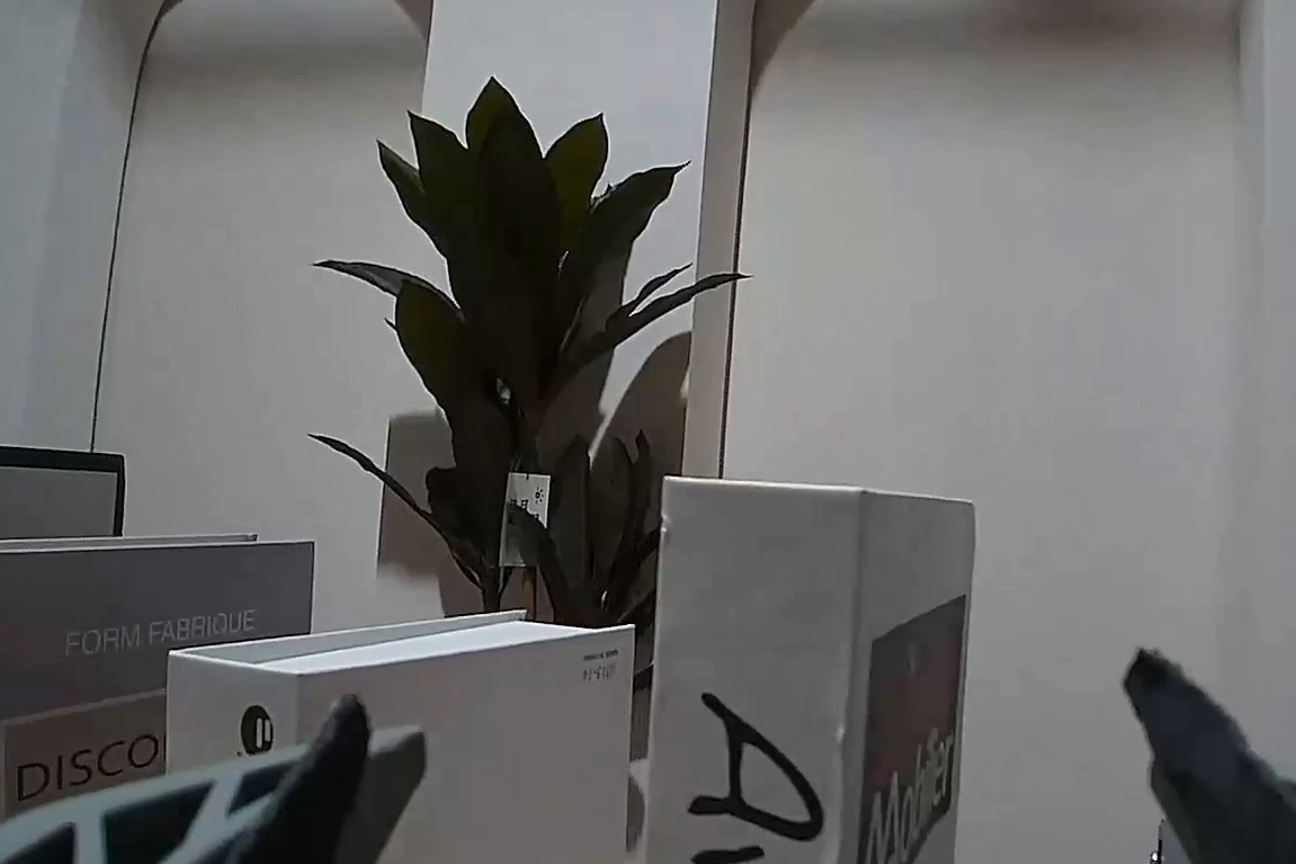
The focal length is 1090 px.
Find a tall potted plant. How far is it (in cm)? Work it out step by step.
Location: (505, 346)
Endpoints: (453, 559), (565, 130)
Span in the image = sqrt((565 - 453)^2 + (559 - 130)^2) = 443 px
True span ≈ 60.1 cm
Distance = focal length * true span / span in the image = 1090 * 60.1 / 443 = 147.9 cm
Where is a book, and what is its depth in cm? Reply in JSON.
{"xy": [815, 611], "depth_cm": 20.1}
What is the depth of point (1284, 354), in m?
1.435
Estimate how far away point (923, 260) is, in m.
1.745
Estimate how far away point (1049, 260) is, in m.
1.698
